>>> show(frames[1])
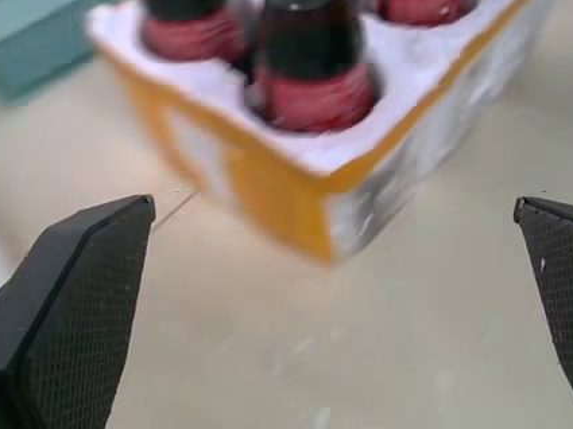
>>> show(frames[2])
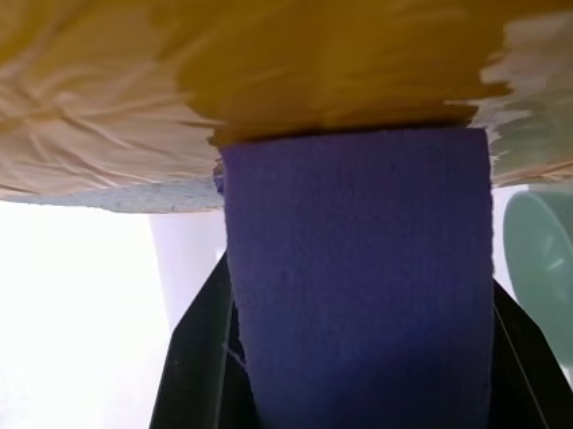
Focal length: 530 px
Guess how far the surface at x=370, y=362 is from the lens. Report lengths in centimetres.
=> 6.1 cm.
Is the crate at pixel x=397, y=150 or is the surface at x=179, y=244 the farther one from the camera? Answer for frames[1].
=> The surface at x=179, y=244, I'd say.
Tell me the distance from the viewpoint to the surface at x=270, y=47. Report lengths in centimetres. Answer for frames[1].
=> The surface at x=270, y=47 sits about 21.1 cm away.
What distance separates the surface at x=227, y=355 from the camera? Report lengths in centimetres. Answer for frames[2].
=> The depth is 6.8 cm.
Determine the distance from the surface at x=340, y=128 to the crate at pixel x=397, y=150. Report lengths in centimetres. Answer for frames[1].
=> Around 2.7 cm.
